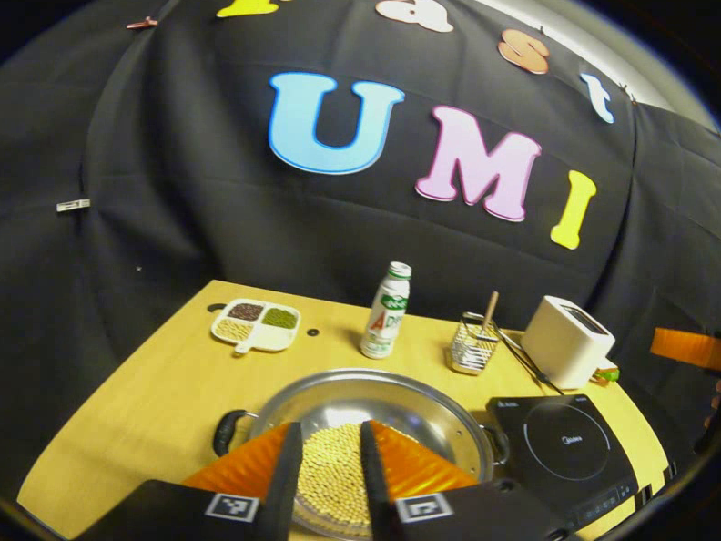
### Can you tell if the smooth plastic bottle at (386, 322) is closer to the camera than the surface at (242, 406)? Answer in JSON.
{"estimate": false}

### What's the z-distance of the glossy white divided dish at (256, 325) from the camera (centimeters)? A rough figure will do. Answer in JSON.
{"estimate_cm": 52}

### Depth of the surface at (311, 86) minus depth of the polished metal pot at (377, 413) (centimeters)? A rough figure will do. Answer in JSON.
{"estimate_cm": 23}

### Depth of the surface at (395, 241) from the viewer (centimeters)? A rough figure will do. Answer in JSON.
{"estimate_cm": 78}

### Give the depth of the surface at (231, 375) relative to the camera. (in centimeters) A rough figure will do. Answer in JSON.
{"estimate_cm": 40}

